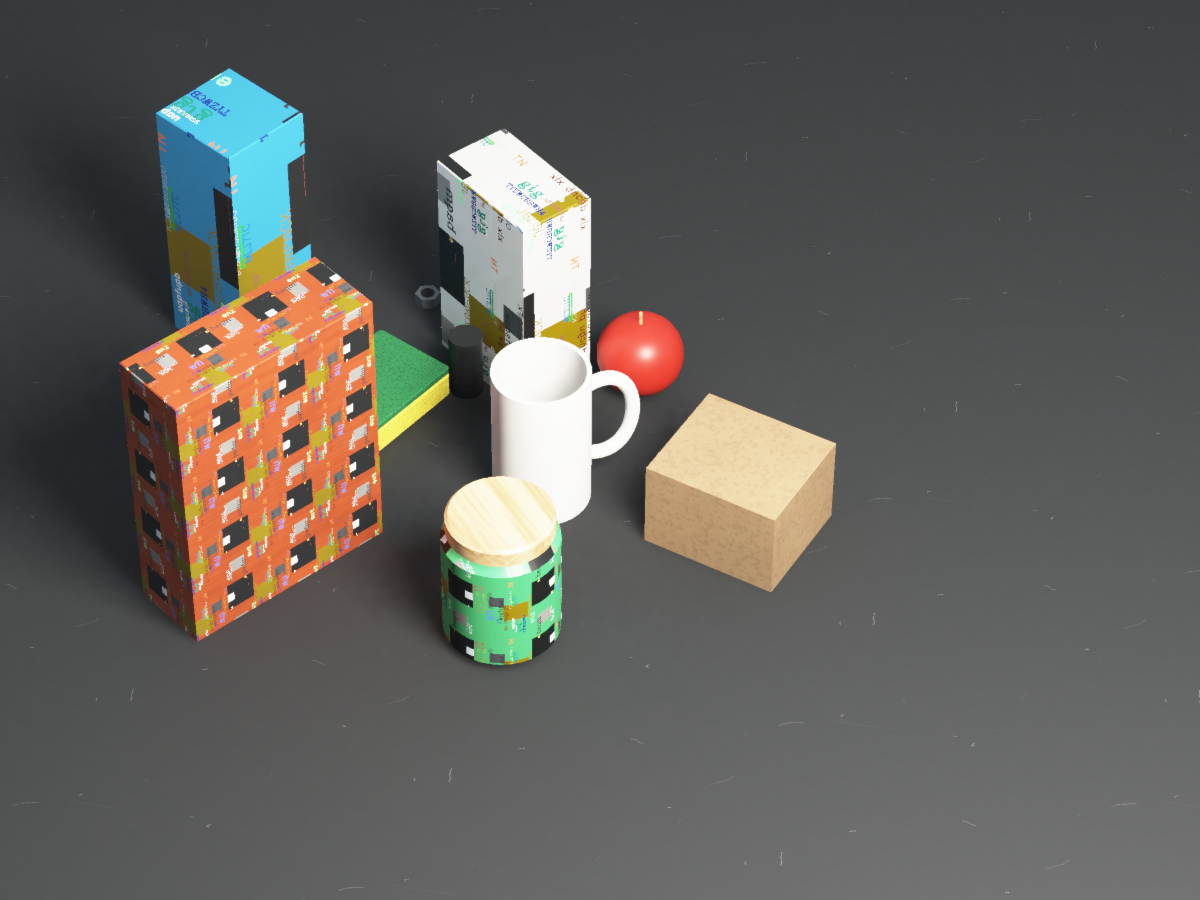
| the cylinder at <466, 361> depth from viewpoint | 2.7 m |
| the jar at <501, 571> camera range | 2.5 m |
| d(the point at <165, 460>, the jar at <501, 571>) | 0.2 m |
